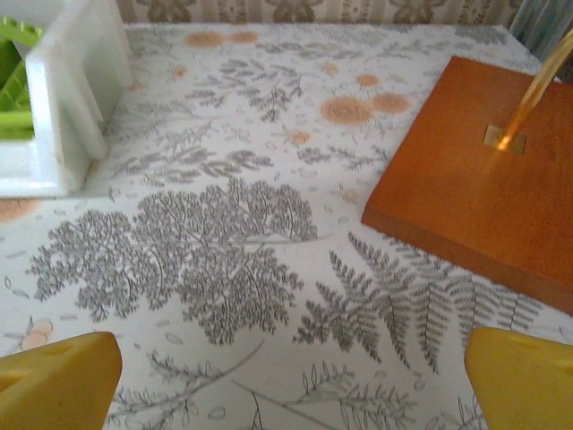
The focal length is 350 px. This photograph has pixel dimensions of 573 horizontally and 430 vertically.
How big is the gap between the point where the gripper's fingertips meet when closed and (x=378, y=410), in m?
0.08

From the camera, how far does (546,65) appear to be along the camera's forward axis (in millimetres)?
198

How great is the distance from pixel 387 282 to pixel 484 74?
22.1 cm

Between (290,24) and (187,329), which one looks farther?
(290,24)

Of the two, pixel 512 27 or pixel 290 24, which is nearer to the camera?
pixel 290 24

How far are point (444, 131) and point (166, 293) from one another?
0.21 metres

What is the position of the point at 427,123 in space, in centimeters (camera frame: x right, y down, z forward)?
(9.8, -6.5, 24.7)

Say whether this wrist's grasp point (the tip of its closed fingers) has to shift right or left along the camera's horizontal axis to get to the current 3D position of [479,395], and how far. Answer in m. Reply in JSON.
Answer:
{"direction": "right", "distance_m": 0.048}

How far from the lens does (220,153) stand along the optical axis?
0.805ft

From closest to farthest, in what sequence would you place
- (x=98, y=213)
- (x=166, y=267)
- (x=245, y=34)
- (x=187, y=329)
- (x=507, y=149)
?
(x=187, y=329)
(x=166, y=267)
(x=98, y=213)
(x=507, y=149)
(x=245, y=34)

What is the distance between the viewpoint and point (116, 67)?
0.28m

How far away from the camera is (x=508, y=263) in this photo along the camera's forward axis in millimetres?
174

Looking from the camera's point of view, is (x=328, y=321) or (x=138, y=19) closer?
(x=328, y=321)

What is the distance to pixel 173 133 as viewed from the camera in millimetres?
259

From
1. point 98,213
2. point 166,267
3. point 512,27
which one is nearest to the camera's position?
point 166,267

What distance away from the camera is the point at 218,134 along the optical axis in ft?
0.85

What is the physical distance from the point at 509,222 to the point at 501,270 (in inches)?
1.17

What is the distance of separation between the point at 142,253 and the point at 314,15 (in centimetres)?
34.7

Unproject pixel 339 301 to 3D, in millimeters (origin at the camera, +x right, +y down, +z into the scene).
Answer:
(26, 44, 176)

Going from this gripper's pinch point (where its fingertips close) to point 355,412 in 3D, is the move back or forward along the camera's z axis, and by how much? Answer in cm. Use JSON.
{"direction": "forward", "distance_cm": 5.1}

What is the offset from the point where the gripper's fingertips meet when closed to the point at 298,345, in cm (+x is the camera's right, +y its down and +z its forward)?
(0.3, 2.5, 6.8)

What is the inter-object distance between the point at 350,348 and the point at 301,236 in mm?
67

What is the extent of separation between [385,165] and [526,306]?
0.388 feet

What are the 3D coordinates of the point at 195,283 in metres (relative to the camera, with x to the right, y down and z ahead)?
(-0.048, 0.036, 0.180)

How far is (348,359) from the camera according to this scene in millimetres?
158

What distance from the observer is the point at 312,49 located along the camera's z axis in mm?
350

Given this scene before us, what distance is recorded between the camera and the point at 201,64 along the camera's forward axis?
32.5cm
